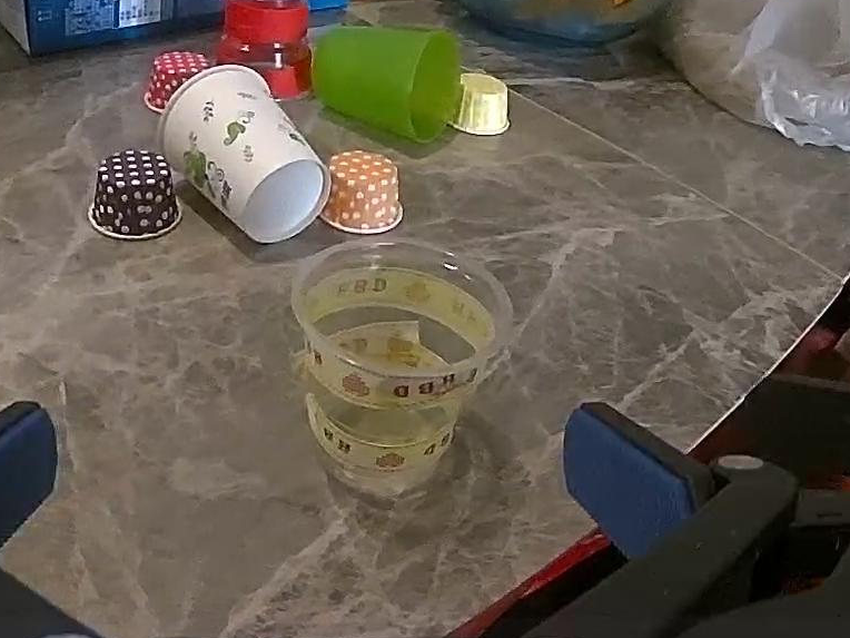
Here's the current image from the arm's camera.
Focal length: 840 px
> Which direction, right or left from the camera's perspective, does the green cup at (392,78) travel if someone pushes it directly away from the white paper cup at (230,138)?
right
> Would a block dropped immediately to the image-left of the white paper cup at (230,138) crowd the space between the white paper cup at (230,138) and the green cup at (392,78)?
no
